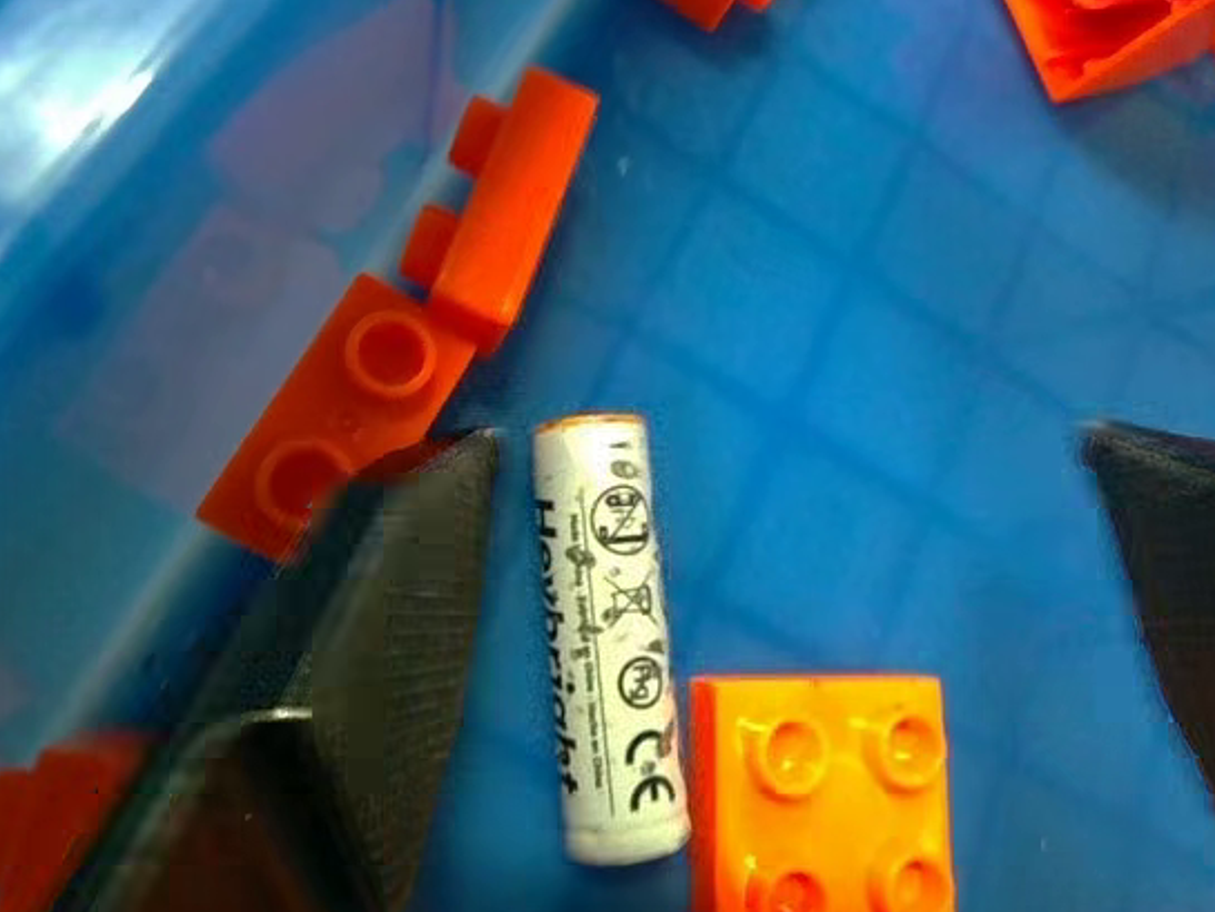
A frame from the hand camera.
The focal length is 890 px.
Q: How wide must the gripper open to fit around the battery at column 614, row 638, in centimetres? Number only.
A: 1.3
